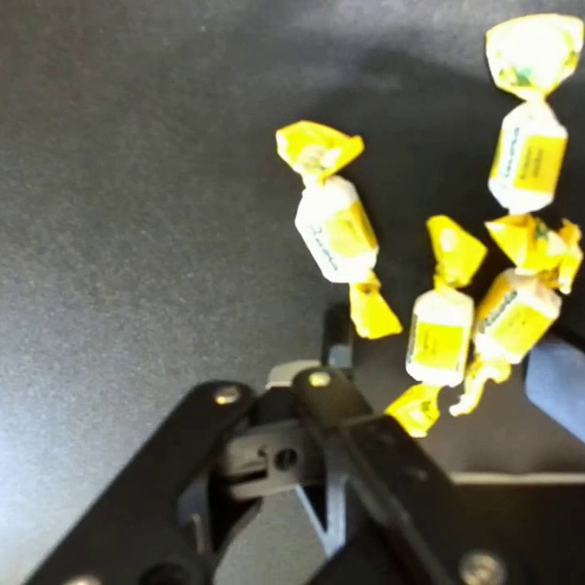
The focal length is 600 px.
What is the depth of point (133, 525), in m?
0.084
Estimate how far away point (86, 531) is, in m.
0.083
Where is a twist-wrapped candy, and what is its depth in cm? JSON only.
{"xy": [320, 149], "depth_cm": 14.3}
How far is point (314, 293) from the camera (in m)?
0.165
